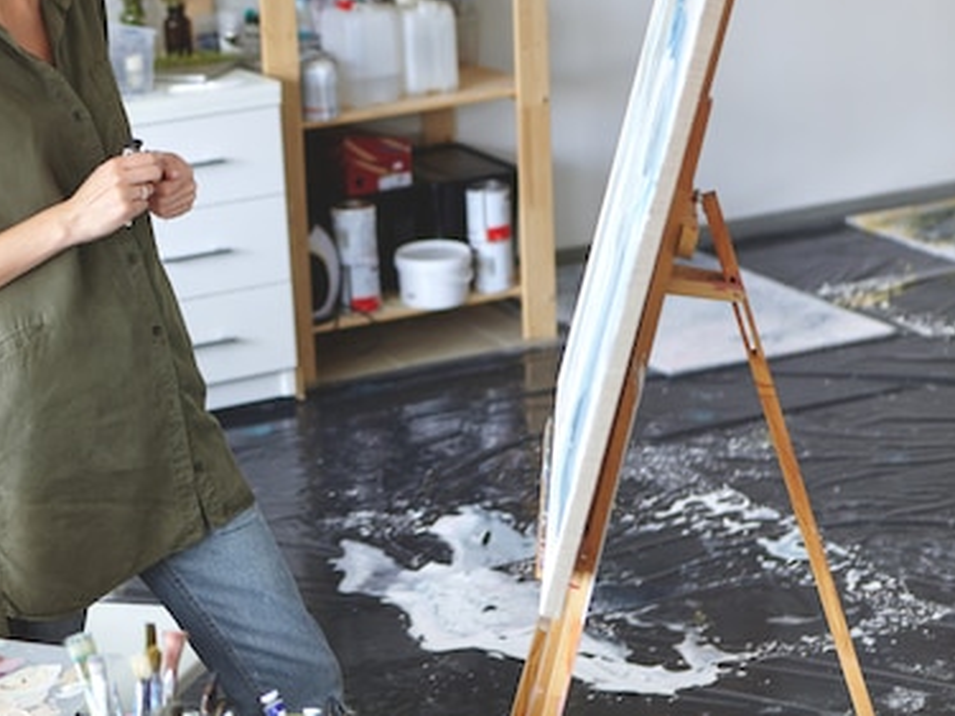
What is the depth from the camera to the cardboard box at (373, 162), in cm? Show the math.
Opposite edges: (342, 165), (412, 165)
Physical size across the view ≈ 16.9 cm
Size in pixels = 412 - 342 = 70 px
Focal length ≈ 2110 px
Depth = focal length · physical size / size in pixels = 2110 · 16.9 / 70 = 509.4 cm
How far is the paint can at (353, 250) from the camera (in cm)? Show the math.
Opposite edges: (353, 200), (360, 313)
Physical size across the view ≈ 26.8 cm
Size in pixels = √((360 - 353)² + (313 - 200)²) = 113 px
Depth = focal length · physical size / size in pixels = 2110 · 26.8 / 113 = 500.4 cm
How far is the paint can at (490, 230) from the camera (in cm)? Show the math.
Opposite edges: (487, 179), (493, 294)
Physical size across the view ≈ 27.6 cm
Size in pixels = √((493 - 487)² + (294 - 179)²) = 115 px
Depth = focal length · physical size / size in pixels = 2110 · 27.6 / 115 = 506.4 cm
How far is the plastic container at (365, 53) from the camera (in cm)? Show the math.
Opposite edges: (360, 2), (360, 108)
Physical size across the view ≈ 24.7 cm
Size in pixels = 108 - 2 = 106 px
Depth = focal length · physical size / size in pixels = 2110 · 24.7 / 106 = 491.7 cm
